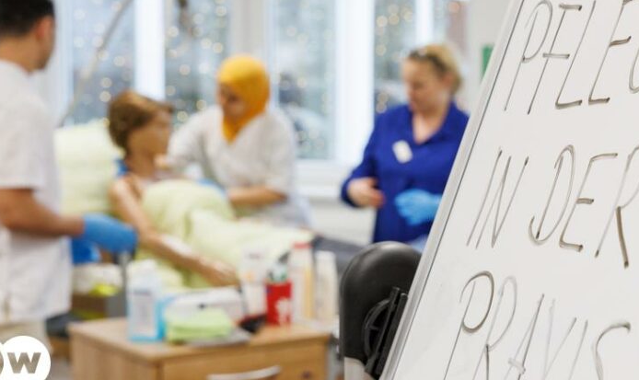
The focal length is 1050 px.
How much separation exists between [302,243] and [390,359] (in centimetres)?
222

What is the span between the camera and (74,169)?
4046mm

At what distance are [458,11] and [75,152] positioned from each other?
2.21 metres

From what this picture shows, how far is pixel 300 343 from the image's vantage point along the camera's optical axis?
2786 mm

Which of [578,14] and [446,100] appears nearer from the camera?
[578,14]

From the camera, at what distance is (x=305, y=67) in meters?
5.26

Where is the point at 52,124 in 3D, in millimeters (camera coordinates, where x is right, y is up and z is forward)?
(-644, 157, 2538)

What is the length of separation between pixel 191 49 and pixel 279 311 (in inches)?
111

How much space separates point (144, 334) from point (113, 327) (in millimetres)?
237

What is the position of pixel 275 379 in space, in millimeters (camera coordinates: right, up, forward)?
(-115, -497, 2743)

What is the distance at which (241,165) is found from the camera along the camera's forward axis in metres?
3.97

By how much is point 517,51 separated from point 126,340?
2.00 m

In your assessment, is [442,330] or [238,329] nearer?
[442,330]

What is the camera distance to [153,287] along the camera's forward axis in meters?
2.71

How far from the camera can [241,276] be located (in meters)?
2.91

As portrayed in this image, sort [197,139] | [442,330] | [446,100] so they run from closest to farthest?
[442,330] → [446,100] → [197,139]

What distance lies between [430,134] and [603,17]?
260 centimetres

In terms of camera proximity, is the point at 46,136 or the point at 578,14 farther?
the point at 46,136

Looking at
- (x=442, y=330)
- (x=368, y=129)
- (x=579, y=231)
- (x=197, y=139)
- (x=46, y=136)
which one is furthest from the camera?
(x=368, y=129)

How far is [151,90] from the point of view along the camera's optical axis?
553cm

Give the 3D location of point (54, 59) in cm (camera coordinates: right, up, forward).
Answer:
(-142, 70, 564)

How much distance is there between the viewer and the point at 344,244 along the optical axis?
13.4 ft

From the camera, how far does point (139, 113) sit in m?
3.69
